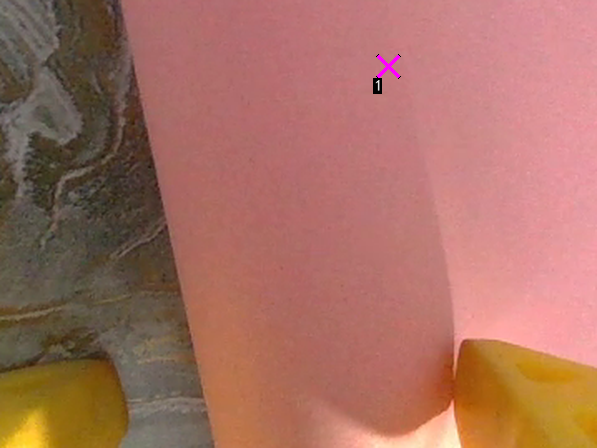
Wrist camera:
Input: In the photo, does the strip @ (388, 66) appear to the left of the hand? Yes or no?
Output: no
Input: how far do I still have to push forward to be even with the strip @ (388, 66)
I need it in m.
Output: 0.012 metres along the approach axis.
